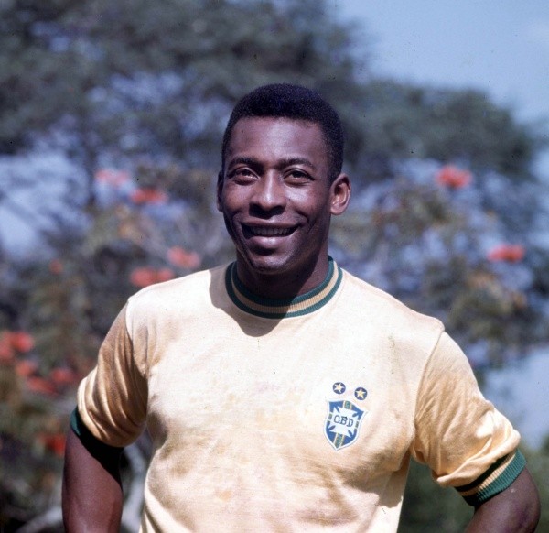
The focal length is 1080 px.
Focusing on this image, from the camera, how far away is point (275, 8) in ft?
35.0

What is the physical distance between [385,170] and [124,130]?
8.36 ft

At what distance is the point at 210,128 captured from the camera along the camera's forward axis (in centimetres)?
1006

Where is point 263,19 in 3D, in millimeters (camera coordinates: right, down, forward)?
(-102, -2397, 10500)

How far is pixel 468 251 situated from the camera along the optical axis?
775 centimetres

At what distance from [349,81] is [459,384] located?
8.03 m

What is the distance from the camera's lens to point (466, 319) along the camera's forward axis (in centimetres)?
768

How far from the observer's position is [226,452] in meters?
2.72

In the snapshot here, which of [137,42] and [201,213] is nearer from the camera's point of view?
[201,213]

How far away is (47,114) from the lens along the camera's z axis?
32.7 feet

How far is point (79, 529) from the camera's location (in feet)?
10.0

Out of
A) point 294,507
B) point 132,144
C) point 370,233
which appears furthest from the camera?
point 132,144

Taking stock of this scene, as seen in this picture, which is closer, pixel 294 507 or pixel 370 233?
pixel 294 507

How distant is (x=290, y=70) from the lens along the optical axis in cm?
1055

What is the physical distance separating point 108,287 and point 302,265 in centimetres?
589

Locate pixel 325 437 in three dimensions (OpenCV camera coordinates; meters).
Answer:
(0.13, 0.42, 2.68)

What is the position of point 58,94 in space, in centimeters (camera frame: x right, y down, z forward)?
(-197, -156, 984)

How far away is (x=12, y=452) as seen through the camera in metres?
7.99

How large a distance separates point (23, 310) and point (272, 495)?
6829 mm

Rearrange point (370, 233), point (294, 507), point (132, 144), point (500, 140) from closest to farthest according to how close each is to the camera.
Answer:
point (294, 507) → point (370, 233) → point (132, 144) → point (500, 140)

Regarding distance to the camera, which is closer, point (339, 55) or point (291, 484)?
point (291, 484)

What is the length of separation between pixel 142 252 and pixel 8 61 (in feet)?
8.56

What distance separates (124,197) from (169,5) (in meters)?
2.55
